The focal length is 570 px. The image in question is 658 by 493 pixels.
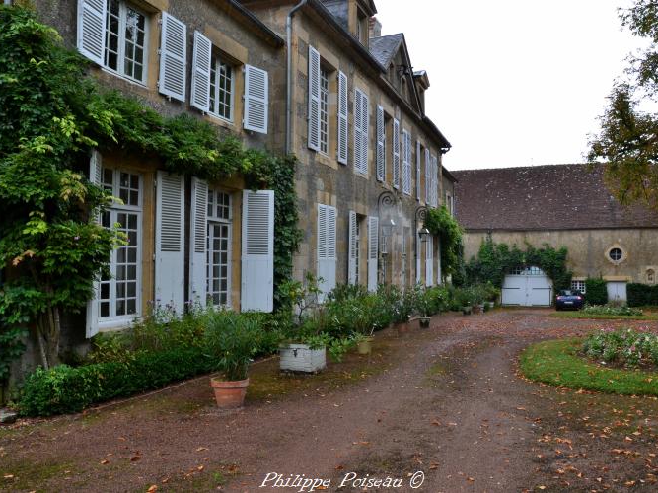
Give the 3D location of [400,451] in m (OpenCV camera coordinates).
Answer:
(0.61, 1.75, 4.87)

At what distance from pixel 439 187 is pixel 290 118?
1374 centimetres

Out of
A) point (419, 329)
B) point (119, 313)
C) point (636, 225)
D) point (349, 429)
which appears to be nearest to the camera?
point (349, 429)

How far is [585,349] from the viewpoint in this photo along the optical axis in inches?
381

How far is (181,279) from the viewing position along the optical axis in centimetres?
841

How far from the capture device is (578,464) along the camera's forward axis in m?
4.54

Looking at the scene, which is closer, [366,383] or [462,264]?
[366,383]

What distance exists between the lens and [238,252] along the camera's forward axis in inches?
399

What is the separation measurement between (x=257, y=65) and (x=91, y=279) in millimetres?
5769

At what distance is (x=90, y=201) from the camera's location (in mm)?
6570

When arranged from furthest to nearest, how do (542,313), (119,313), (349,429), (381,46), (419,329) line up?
(542,313), (381,46), (419,329), (119,313), (349,429)

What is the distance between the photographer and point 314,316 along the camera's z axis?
31.1 feet

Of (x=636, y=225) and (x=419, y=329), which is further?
(x=636, y=225)

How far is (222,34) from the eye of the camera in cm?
966

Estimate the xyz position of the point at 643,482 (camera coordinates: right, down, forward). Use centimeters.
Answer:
(233, 175, 417)

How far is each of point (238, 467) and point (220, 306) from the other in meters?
5.35

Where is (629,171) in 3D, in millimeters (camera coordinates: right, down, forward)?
(8043, -2017, 15072)

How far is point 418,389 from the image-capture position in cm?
737

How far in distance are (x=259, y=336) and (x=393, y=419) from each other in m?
1.77

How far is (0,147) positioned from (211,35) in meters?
4.43

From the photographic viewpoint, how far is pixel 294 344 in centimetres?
812

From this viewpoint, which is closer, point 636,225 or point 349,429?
point 349,429

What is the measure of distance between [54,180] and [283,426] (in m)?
3.48
